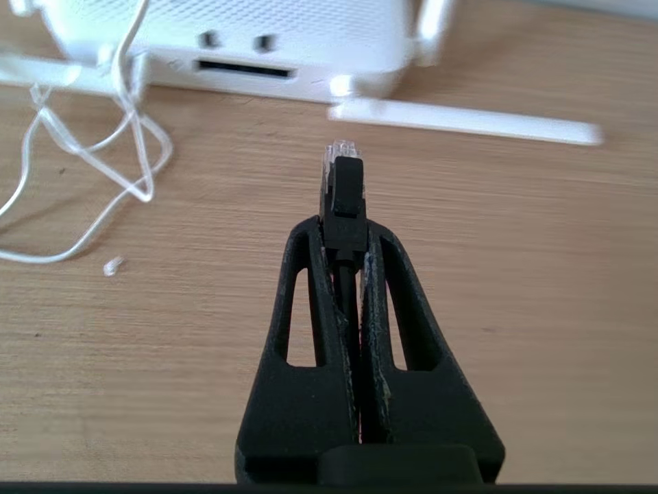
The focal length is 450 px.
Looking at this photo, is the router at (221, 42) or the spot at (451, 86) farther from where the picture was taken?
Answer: the spot at (451, 86)
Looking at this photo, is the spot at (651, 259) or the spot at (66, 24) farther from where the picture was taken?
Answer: the spot at (651, 259)
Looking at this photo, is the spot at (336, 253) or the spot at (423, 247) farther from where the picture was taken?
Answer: the spot at (423, 247)
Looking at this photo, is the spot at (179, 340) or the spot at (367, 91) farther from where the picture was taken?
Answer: the spot at (367, 91)
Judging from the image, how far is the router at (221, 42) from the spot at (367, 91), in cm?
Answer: 8.5 cm
